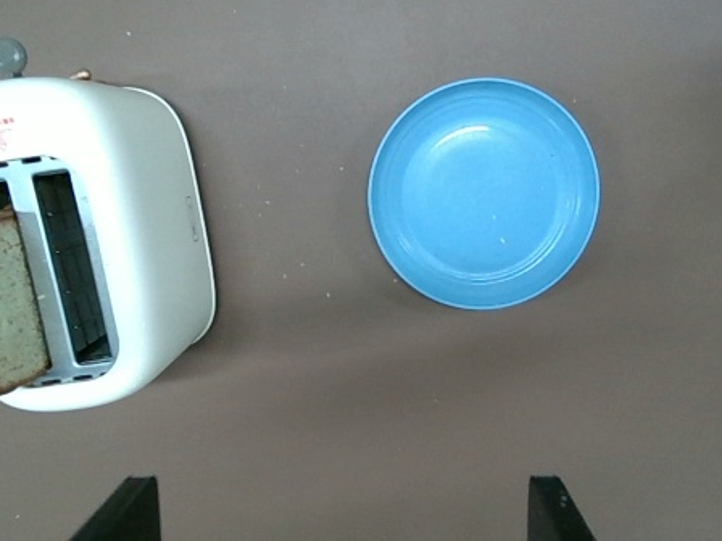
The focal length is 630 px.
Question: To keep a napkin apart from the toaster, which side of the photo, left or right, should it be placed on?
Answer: right

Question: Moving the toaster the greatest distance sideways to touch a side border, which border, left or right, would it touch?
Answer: right

